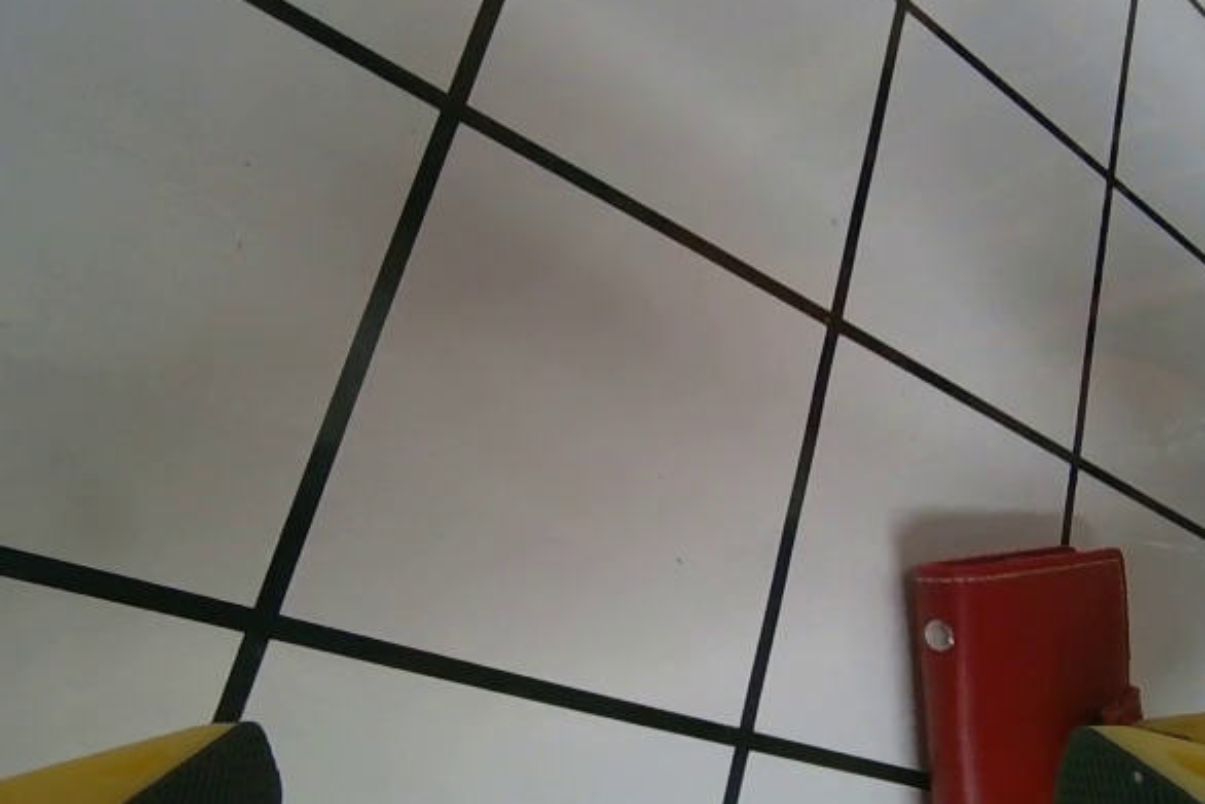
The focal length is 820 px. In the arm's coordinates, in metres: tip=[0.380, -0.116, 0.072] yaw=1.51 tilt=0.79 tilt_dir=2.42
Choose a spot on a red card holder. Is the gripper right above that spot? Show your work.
Red card holder: at (1020, 638)
Spot straight below the gripper: (479, 696)
Gap right in the picture ≈ 0.125 m
Gap up in the picture ≈ 0.008 m
Picture right, in the arm's axes = (cos(yaw), sin(yaw)) = (cos(1.51), sin(1.51)) = (0.061, 0.998)
Picture up, in the arm's axes = (-sin(yaw), cos(yaw)) = (-0.998, 0.061)
Move = gap right × picture right + gap up × picture up = 0.125 × (0.061, 0.998) + 0.008 × (-0.998, 0.061) = (0.000, 0.125) m
Goal = tip + move = (0.380, -0.116) + (0.000, 0.125) = (0.380, 0.009) m
Length of the move = √(0.000² + 0.125²) = 0.125 m
Lined up (within 0.02 m)? 0.125 ≥ 0.02, so no
